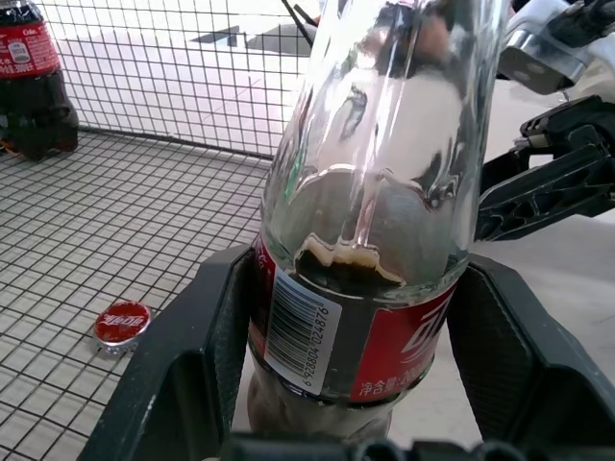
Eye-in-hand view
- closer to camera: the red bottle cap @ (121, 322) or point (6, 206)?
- That would be the red bottle cap @ (121, 322).
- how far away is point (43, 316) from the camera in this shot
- The depth is 0.193 metres.
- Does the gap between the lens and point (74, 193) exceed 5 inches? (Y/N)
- Y.
